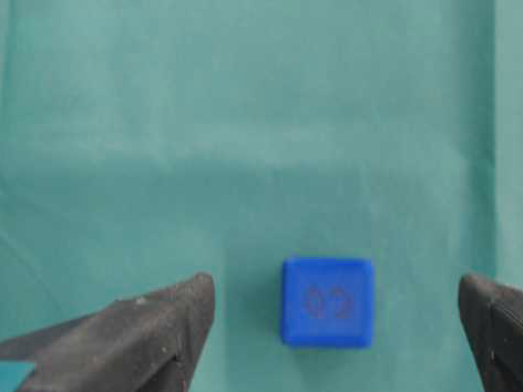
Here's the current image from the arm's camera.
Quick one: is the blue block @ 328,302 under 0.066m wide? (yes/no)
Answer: yes
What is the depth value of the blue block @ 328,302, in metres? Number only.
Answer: 0.300
